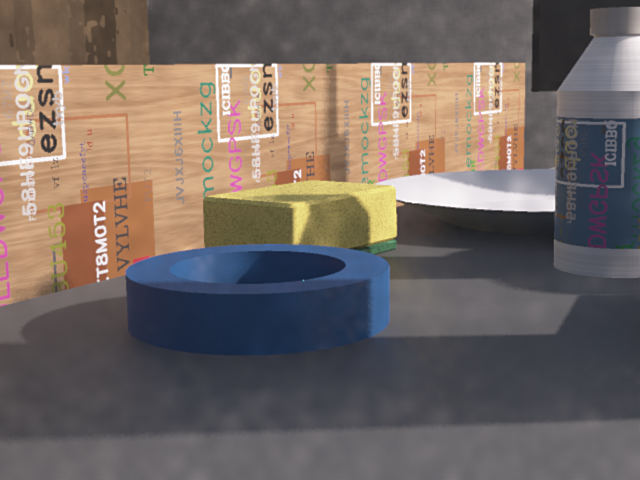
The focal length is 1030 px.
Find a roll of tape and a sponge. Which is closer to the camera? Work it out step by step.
Roll of tape: pixel (257, 307), depth ≈ 38.9 cm
Sponge: pixel (304, 216), depth ≈ 54.2 cm
Depths: 38.9 < 54.2
Closer: roll of tape
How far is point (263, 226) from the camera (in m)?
0.55
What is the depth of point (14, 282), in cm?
94.0
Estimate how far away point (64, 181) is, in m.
0.98
